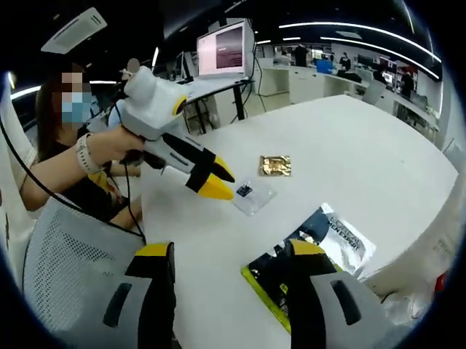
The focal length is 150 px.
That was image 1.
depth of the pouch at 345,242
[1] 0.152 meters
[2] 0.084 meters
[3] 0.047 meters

1

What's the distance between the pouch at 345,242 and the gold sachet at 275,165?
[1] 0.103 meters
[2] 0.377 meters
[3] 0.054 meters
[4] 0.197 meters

4

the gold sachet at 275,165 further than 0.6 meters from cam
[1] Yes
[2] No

2

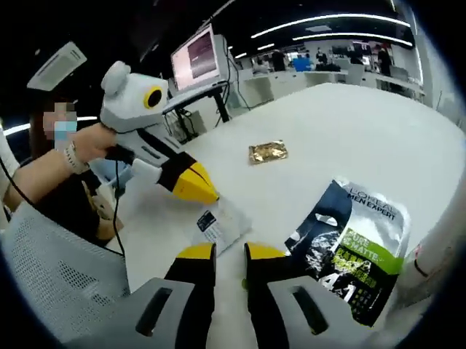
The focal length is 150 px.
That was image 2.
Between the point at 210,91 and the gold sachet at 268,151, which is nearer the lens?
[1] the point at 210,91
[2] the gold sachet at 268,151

2

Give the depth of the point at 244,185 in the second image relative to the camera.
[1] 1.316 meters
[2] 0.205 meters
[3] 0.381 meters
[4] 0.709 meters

2

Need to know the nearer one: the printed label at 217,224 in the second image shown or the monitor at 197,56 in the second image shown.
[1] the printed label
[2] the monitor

1

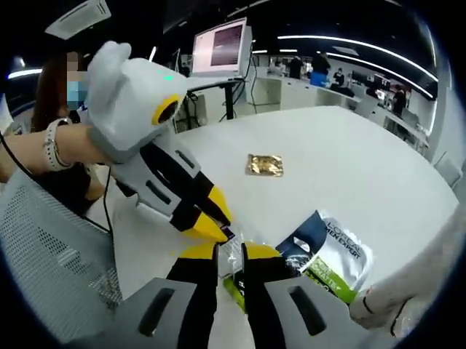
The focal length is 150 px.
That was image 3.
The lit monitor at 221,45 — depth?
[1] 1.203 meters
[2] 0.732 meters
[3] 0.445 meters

3

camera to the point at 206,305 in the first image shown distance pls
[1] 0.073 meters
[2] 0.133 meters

2

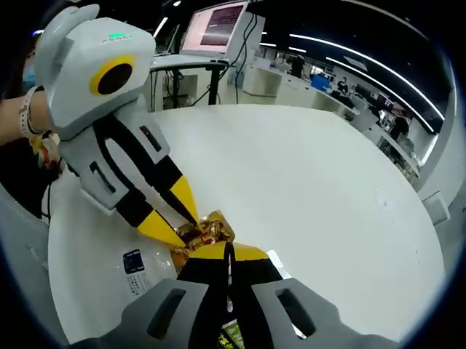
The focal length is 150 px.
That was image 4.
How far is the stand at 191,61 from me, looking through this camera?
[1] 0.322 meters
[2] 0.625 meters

1

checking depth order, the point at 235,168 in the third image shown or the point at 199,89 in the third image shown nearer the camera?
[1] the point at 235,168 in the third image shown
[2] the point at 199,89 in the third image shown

1

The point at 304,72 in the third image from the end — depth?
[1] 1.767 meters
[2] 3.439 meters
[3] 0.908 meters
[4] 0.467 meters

1

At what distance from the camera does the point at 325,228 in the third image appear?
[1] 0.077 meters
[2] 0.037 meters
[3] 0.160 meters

3

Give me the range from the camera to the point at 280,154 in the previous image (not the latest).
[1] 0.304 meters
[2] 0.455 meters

1

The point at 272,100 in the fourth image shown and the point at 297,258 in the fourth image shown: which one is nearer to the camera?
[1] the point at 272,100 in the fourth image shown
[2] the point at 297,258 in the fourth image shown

2

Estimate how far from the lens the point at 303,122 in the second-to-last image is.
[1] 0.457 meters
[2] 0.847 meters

1

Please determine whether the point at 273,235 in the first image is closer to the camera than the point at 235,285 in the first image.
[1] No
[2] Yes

1

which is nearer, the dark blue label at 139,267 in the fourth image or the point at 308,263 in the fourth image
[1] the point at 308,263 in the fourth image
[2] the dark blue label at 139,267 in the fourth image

2

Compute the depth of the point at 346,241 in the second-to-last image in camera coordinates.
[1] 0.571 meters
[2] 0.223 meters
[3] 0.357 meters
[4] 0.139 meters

4

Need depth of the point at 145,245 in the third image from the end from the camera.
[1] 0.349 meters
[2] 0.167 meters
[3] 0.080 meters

2

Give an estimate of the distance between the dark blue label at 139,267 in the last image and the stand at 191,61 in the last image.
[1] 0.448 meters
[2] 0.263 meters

1

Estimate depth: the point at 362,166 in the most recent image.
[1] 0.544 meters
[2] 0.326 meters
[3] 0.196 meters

2

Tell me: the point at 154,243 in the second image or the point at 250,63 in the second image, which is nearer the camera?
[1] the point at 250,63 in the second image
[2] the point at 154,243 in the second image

2

